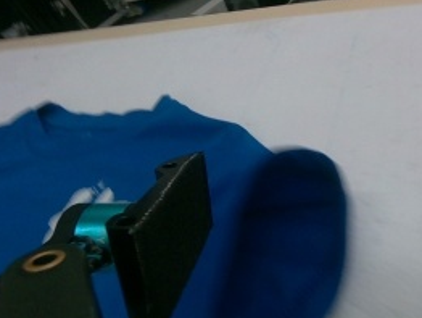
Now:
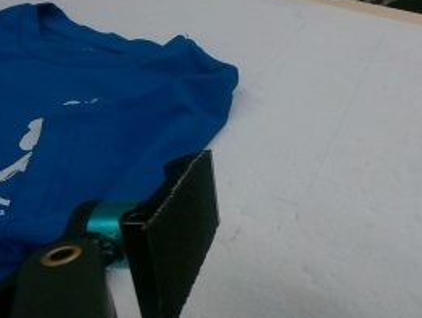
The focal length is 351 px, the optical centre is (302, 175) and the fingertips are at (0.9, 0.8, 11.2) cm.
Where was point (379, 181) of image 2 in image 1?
[380, 190]
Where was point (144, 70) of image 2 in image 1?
[139, 139]
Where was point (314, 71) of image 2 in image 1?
[298, 91]
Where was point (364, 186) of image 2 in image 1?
[366, 199]
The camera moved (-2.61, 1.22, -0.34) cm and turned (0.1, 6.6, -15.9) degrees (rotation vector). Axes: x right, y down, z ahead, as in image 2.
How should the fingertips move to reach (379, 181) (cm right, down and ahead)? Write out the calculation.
Same point in image 1: (380, 190)
Lens distortion: small
With the camera's turn undone = (380, 190) rotated by (-0.1, -6.6, 15.9) degrees = (332, 205)
Shift in x = 332 − 379 = -47 px
Pixels from centre = 332 − 302 = 30 px
Depth = (focal length × move right − pixels from centre × move ahead) ÷ shift = (351 × (-2.61) − 30 × (-0.34)) ÷ (-47) = (-916.11 − (-10.2)) ÷ (-47) = -905.91 ÷ (-47) = 19.3 cm
Right of the camera = (x − centre x) × depth ÷ focal length = (379 − 302) × 19.3 ÷ 351 = 4.2 cm
Down from the camera = (y − centre y) × depth ÷ focal length = (181 − 175) × 19.3 ÷ 351 = 0.3 cm
From the fingertips = (right, down, depth) − fingertips = (4.2, 0.3, 19.3) − (0.9, 0.8, 11.2) = (3.3, -0.5, 8.1) cm
Between the fingers? no
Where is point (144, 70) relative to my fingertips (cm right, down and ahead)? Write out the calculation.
Same point in image 1: (139, 139)
Lens distortion: small
With the camera's turn undone = (139, 139) rotated by (-0.1, -6.6, 15.9) degrees = (105, 86)
Shift in x = 105 − 144 = -39 px
Pixels from centre = 105 − 302 = -197 px
Depth = (focal length × move right − pixels from centre × move ahead) ÷ shift = (351 × (-2.61) − (-197) × (-0.34)) ÷ (-39) = (-916.11 − 66.98) ÷ (-39) = -983.09 ÷ (-39) = 25.2 cm
Right of the camera ≈ -11.5 cm
Down from the camera ≈ -7.6 cm
From the fingertips = (right, down, depth) − fingertips = (-11.5, -7.6, 25.2) − (0.9, 0.8, 11.2) = (-12.4, -8.4, 14.0) cm
Between the fingers? no
